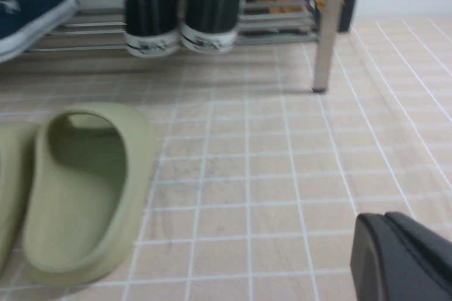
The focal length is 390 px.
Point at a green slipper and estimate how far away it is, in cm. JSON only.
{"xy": [96, 144], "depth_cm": 43.8}
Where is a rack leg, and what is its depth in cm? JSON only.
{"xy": [331, 22], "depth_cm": 48.3}
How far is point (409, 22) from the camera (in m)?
0.699
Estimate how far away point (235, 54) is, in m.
0.647
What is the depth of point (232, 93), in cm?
54.8
